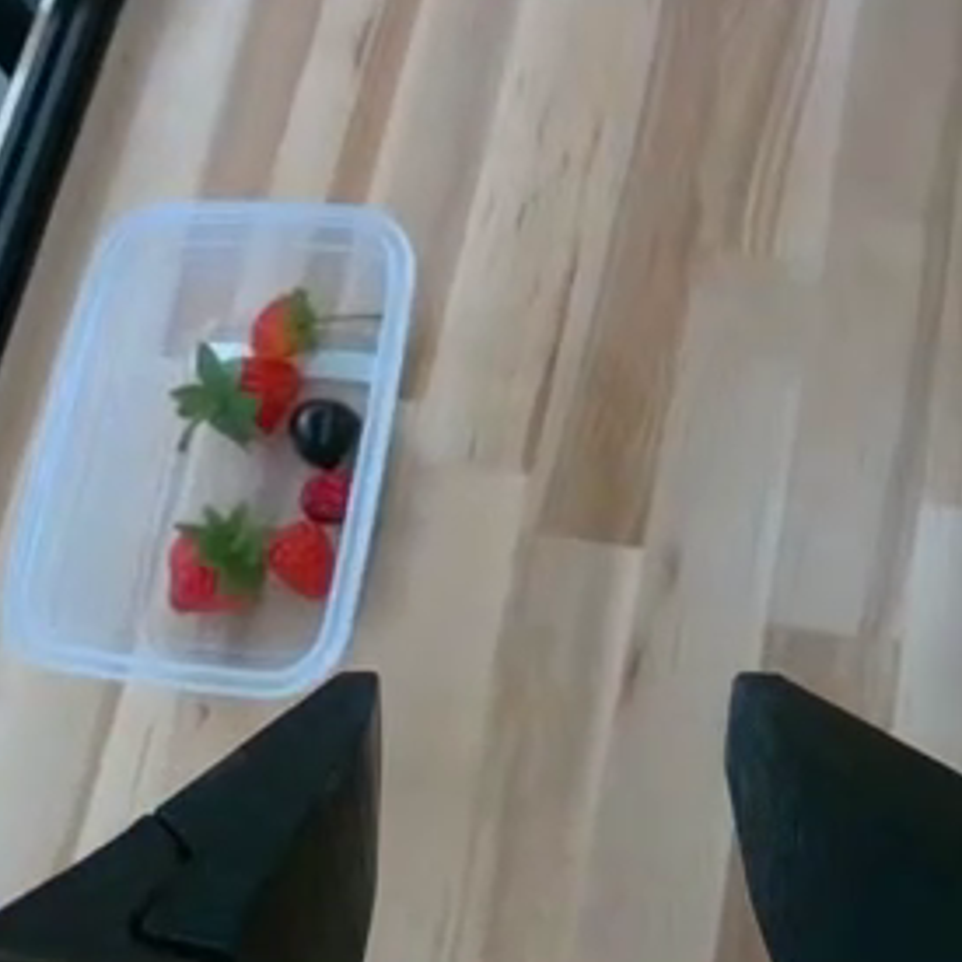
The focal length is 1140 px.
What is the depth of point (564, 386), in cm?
42.1
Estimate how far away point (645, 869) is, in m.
0.359
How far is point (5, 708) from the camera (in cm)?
42.1
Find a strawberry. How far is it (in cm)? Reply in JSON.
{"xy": [222, 543], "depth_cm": 41.7}
